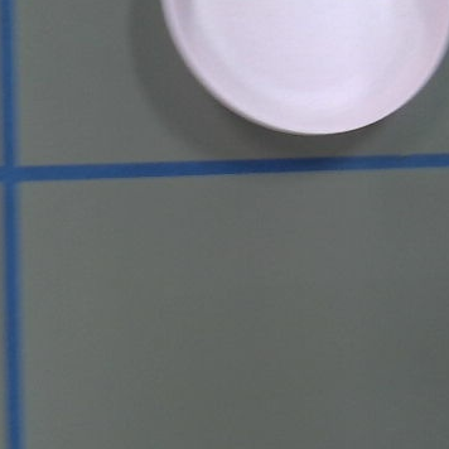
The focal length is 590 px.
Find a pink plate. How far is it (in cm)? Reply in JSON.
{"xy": [305, 48], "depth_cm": 40.9}
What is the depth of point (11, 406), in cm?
37.7
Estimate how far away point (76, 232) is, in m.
0.386
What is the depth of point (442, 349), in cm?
42.4
